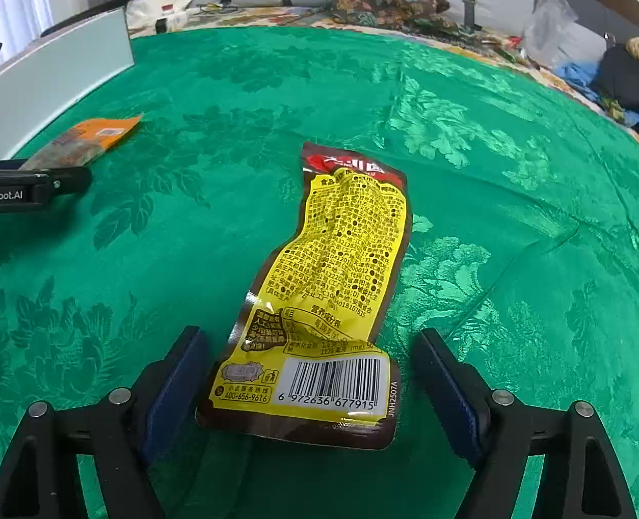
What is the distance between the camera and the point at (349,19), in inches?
27.6 inches
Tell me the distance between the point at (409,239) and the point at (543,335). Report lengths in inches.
3.4 inches
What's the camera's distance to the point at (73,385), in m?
0.099 metres
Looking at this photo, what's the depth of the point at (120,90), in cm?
28.1 centimetres
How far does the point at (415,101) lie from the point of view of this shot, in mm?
250 millimetres
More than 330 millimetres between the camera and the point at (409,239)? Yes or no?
no
